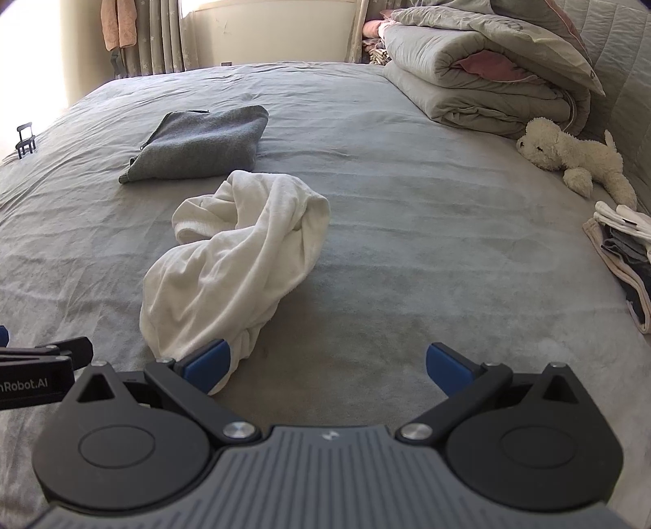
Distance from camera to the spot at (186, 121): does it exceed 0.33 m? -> Yes.
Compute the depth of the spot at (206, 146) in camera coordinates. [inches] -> 14.5 in.
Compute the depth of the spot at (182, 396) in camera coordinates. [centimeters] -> 6.6 cm.
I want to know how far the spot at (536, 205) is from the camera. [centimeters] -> 39.8 cm.
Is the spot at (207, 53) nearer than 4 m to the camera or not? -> Yes.
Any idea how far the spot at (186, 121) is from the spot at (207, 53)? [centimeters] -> 222.6 cm.
